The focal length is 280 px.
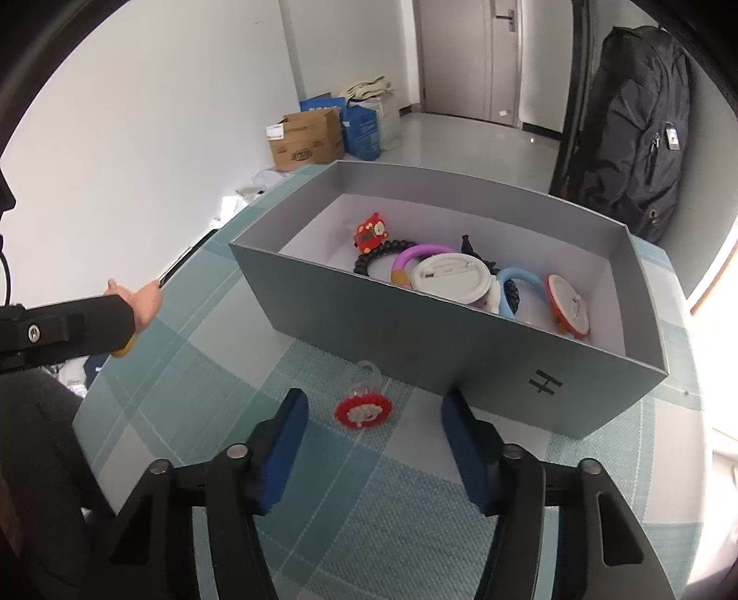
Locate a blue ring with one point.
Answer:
(517, 285)

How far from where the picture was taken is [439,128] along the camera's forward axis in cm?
165.9

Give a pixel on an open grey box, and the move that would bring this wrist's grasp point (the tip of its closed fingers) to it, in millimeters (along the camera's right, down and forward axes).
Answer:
[415,332], offset (13, -33, -31)

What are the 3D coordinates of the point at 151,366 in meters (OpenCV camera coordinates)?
(-0.155, 0.031, 0.150)

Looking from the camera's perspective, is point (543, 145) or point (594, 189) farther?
point (543, 145)

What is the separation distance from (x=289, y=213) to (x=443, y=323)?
0.349 feet

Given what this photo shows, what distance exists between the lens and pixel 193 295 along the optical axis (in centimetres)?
18.7

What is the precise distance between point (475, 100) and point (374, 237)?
244.7 cm

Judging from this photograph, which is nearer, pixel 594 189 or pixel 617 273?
pixel 617 273

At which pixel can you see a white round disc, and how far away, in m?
[449, 277], 0.145 m

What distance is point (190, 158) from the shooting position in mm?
712

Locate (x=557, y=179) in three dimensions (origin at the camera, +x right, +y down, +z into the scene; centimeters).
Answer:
(66.1, -51.7, 79.1)

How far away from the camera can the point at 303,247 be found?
162 mm

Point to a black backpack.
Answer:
(641, 135)

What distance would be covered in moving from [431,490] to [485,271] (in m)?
0.109

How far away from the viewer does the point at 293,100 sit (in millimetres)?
963

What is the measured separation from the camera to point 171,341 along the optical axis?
0.161 meters

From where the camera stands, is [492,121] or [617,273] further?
[492,121]

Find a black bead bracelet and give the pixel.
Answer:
[367, 258]

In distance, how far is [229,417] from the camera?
0.420 ft

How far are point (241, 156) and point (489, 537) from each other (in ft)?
4.055

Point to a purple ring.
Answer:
(417,253)

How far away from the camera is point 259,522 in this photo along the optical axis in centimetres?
9.5
